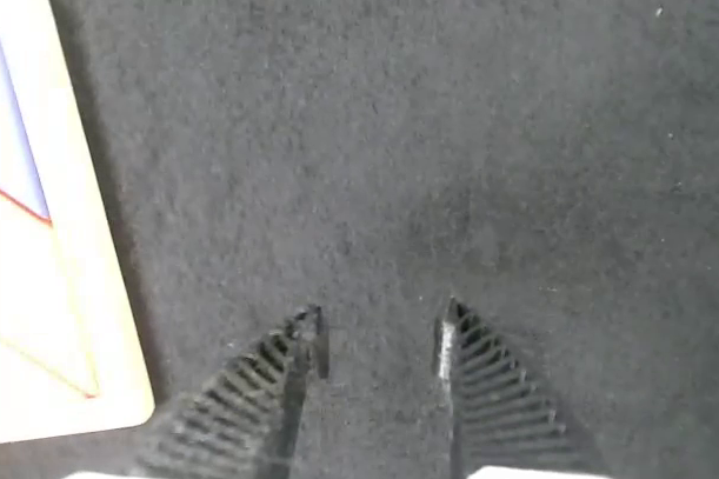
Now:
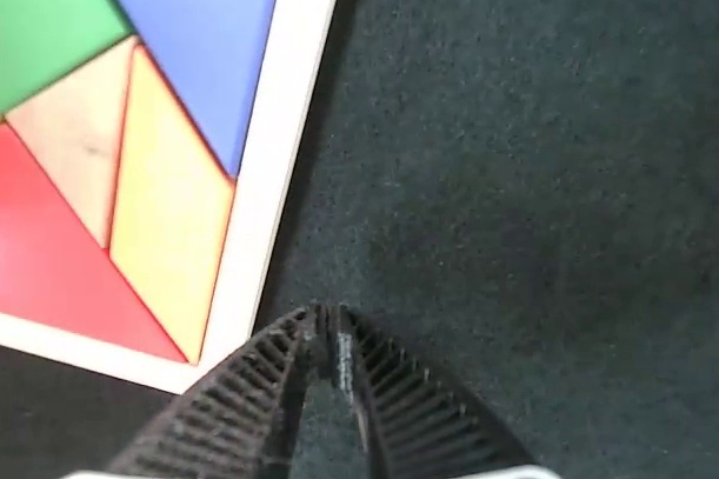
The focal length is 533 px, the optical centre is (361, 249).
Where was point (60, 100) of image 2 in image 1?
out of view
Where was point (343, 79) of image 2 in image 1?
[99, 149]
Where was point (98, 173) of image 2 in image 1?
out of view
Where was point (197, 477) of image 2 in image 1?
on the gripper
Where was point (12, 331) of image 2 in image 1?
out of view
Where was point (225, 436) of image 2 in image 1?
on the gripper
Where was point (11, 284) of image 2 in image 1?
out of view
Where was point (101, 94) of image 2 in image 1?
out of view
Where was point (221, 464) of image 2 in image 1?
on the gripper
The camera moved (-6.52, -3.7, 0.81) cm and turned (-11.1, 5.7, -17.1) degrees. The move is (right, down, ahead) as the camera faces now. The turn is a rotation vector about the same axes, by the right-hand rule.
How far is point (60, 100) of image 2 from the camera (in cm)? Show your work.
Match in image 1: out of view, so can't triangulate
Estimated depth ≈ 12.2 cm
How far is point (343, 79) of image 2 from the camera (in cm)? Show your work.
Match in image 1: (99, 149)
Lens distortion: small
Without the rotation = (99, 149) rotated by (11.1, -5.7, 17.1) degrees = (71, -64)
Shift in x = 71 - 343 = -272 px
Pixels from centre = 71 - 361 = -290 px
Depth = (focal length * move right - pixels from centre * move ahead) / shift = (533 * (-6.52) - (-290) * 0.81) / (-272) = (-3475.16 - (-234.9)) / (-272) = -3240.26 / (-272) = 11.9 cm
